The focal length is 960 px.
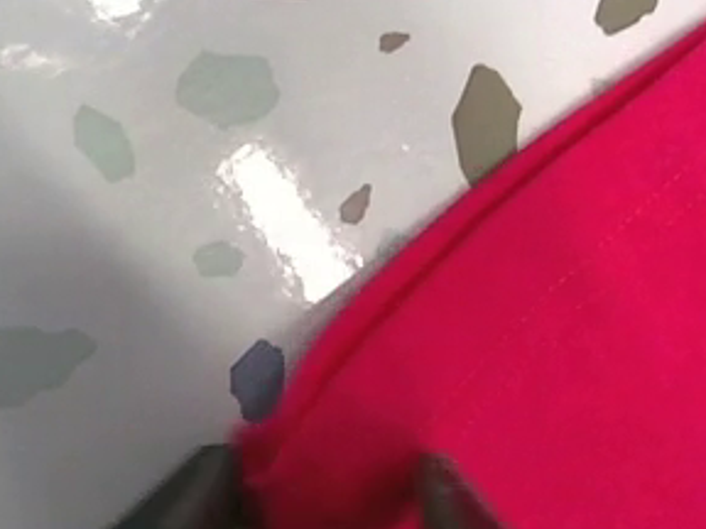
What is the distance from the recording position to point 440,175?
157 mm

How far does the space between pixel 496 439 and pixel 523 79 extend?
2.40 inches

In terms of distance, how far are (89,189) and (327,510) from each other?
0.205ft

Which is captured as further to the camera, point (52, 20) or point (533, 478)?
point (533, 478)

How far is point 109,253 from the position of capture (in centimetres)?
14.3

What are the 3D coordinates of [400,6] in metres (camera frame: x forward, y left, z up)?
(0.152, -0.008, 0.040)

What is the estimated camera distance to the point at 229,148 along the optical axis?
0.146 meters

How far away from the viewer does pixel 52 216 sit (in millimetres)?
139

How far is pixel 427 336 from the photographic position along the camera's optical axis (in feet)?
0.513

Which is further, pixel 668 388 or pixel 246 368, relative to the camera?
pixel 668 388

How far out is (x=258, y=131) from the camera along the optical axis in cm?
14.7

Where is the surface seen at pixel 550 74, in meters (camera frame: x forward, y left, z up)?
(0.162, -0.033, 0.032)

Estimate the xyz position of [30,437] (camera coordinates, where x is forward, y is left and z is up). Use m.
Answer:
(0.142, 0.048, -0.026)

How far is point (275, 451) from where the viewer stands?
0.151 metres

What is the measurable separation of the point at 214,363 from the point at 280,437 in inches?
0.62

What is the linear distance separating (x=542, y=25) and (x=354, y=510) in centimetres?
8.6

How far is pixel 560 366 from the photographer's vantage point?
16.5 centimetres

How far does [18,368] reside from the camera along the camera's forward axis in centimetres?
14.0

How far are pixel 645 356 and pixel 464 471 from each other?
0.039 meters

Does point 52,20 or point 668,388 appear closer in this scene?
point 52,20

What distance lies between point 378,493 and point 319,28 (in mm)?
75
